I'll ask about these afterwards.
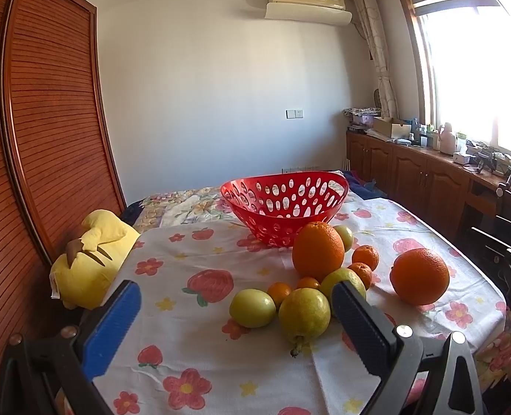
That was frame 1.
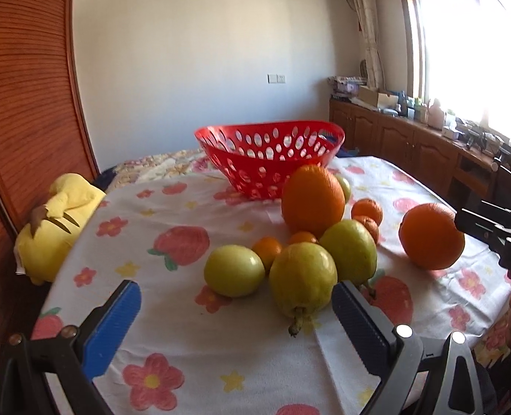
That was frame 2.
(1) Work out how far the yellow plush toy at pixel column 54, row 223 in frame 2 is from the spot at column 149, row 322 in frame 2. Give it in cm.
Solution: ~46.3 centimetres.
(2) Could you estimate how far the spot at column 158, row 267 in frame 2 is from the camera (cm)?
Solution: ~24.2 centimetres.
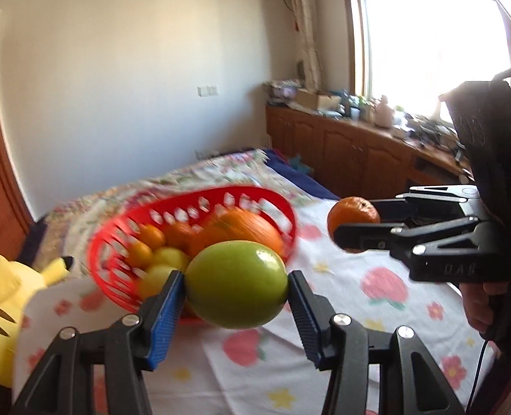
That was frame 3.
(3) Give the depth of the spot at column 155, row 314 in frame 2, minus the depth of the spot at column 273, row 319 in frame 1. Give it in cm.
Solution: -8.2 centimetres.
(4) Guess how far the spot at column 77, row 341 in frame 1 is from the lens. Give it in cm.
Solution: ~4.9 centimetres.
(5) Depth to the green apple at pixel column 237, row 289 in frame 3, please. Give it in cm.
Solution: ~9.9 centimetres.
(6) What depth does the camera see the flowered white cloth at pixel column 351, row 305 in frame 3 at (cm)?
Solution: ~26.5 centimetres.
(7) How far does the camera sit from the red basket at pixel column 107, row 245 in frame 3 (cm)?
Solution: ~24.2 centimetres.
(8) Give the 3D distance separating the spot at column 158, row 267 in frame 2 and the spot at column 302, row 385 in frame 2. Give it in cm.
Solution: ~19.9 centimetres.
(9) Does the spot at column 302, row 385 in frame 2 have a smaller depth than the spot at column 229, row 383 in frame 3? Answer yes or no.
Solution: Yes.
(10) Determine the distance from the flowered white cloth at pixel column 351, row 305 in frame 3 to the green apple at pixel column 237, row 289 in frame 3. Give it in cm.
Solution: ~23.5 centimetres.
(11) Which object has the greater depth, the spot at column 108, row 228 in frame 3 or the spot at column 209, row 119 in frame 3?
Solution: The spot at column 209, row 119 in frame 3.
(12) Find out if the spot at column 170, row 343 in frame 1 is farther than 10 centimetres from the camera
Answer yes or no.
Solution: Yes.
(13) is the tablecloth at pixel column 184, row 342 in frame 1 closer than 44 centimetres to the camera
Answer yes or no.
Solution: Yes.
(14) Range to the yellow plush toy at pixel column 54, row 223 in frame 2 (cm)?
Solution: ~40.2 centimetres.
